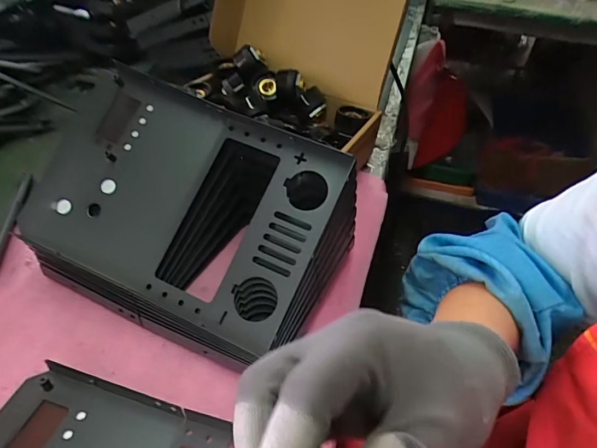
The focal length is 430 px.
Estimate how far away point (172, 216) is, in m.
0.274
